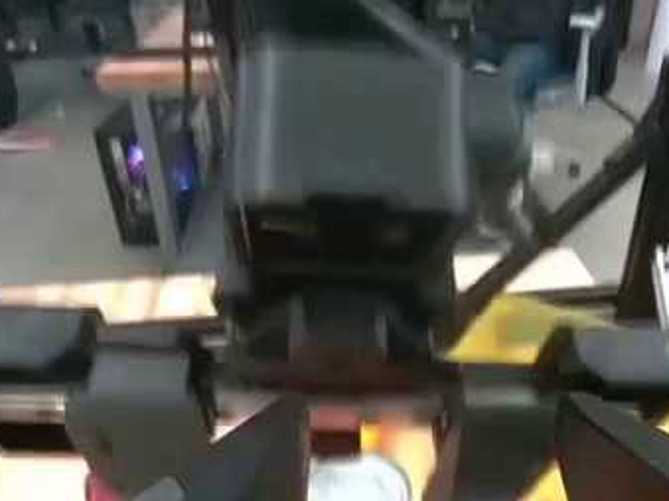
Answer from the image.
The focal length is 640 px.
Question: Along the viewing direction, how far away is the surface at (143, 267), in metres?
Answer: 2.548m

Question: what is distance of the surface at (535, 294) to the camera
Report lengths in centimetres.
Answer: 73.2cm

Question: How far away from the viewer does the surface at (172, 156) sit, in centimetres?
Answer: 215.6cm

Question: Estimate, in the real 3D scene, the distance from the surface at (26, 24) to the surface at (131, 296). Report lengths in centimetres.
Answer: 422.5cm

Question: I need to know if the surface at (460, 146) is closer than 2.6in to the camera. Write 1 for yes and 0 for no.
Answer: 0

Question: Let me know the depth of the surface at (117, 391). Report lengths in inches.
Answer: 5.5in

